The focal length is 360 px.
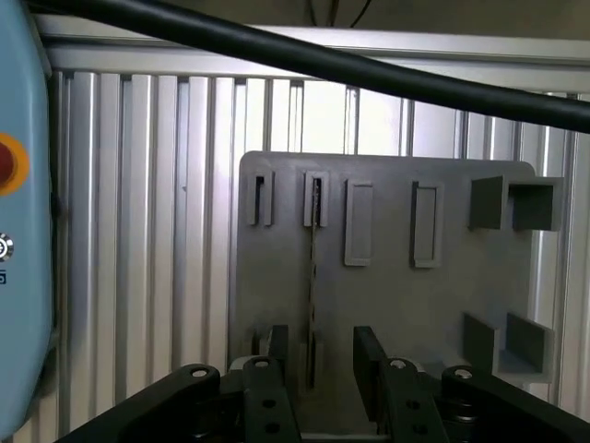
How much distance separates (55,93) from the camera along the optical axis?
0.825 ft

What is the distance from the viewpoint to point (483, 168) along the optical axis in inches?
9.95

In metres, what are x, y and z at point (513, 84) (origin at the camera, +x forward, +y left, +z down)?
(0.258, -0.157, -0.102)

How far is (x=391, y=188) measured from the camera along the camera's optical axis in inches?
9.86

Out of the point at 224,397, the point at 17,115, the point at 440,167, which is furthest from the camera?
the point at 440,167

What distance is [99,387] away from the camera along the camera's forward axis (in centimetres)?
25.8

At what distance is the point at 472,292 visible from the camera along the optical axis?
0.832ft

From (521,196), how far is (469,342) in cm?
10.6

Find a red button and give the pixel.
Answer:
(5, 163)

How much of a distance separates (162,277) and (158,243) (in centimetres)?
2.4

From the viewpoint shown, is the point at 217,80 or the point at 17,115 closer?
the point at 17,115

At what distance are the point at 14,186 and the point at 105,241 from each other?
6.4 cm

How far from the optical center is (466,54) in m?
0.254

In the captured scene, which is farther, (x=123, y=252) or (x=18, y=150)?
(x=123, y=252)

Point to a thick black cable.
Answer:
(368, 70)

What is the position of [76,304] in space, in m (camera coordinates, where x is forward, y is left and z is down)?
(0.256, 0.155, 0.056)

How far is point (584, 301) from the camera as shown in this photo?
0.265 metres

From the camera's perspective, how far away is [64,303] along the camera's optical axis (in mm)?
256

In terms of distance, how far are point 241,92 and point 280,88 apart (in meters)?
0.028

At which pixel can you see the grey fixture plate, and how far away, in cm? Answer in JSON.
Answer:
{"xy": [277, 305], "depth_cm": 25.2}
